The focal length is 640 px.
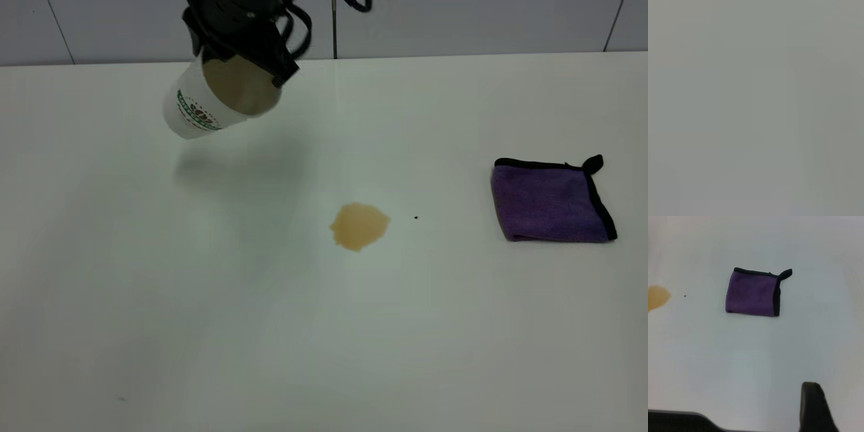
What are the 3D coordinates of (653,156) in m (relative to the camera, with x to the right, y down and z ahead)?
(-0.080, 0.038, 0.504)

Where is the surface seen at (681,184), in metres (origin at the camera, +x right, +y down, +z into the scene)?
(-0.056, 0.057, 0.483)

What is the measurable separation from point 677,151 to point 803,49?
0.148 m

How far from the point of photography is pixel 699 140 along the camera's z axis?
46.2cm

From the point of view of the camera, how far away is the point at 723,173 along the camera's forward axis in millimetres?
448

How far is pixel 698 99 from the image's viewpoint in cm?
45.8

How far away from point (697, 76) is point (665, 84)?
1.51 inches

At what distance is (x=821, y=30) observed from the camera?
37.0 cm

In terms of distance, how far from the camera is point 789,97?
39.5 cm

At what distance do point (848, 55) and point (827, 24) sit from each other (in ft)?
0.077

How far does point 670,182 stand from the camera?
49.2 cm

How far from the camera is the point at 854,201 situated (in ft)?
1.208

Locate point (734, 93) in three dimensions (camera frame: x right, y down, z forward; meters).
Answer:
(-0.015, -0.010, 0.430)

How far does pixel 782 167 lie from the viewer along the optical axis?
1.333ft

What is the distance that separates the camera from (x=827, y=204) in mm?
384

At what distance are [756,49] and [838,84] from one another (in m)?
0.068
